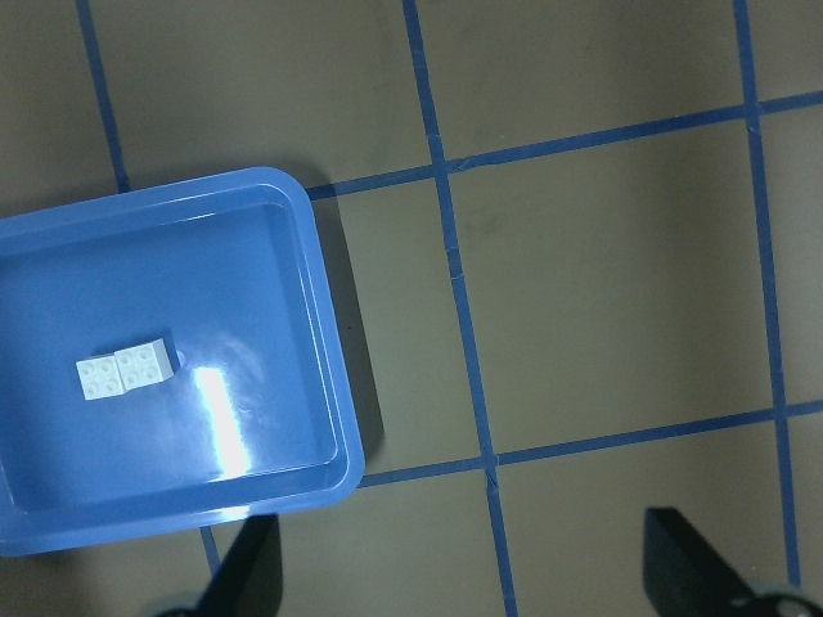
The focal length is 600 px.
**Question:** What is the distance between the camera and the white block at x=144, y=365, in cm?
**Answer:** 46.8 cm

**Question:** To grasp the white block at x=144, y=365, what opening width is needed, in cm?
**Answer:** 3.7 cm

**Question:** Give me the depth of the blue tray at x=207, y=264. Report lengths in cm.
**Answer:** 47.4 cm

